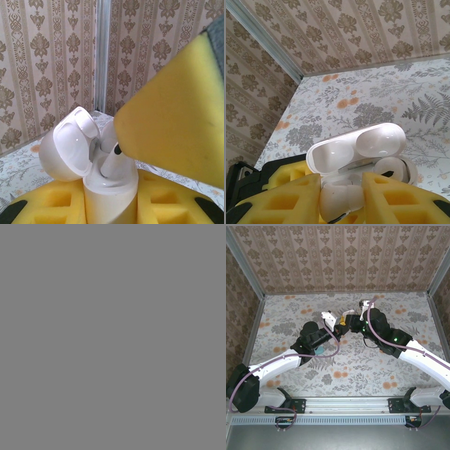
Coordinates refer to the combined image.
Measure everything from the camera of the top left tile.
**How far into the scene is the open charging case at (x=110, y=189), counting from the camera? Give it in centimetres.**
The distance from the camera to the open charging case at (x=110, y=189) is 6.6 centimetres.

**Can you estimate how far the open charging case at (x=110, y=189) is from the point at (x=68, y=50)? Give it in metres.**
The Euclidean distance from the point at (x=68, y=50) to the open charging case at (x=110, y=189) measures 0.660 metres.

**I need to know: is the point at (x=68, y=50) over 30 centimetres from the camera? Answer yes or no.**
Yes.

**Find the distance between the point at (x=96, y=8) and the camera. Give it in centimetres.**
Seen from the camera, the point at (x=96, y=8) lies at a depth of 70.7 centimetres.

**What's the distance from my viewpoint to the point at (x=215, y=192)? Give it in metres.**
The estimated depth of the point at (x=215, y=192) from the camera is 0.459 metres.

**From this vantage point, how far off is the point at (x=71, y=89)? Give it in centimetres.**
The z-distance from the camera to the point at (x=71, y=89) is 72.8 centimetres.

